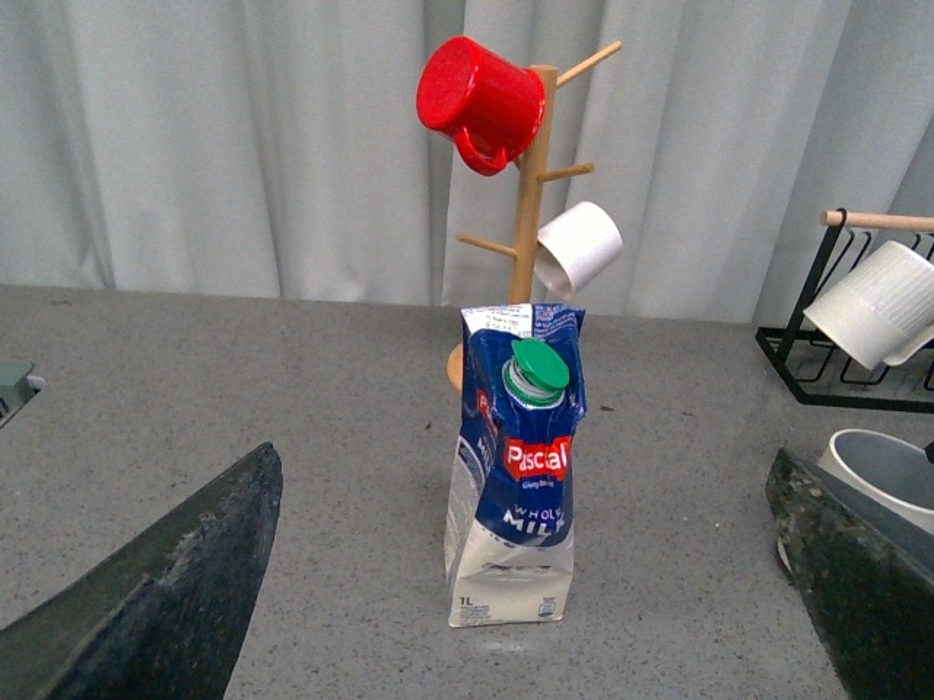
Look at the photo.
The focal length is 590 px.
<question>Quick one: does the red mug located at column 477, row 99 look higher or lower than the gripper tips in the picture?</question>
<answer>The red mug located at column 477, row 99 is higher in the picture.</answer>
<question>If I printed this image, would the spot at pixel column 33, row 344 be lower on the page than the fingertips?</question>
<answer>No.</answer>
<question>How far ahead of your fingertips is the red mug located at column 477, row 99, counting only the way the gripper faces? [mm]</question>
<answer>353 mm from the fingertips.</answer>
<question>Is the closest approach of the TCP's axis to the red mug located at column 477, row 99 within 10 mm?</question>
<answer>no</answer>
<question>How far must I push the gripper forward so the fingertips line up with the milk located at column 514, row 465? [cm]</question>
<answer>Estimated 13.2 cm.</answer>
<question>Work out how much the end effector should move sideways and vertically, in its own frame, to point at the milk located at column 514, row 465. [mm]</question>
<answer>Shift 12 mm to the right and 113 mm down.</answer>
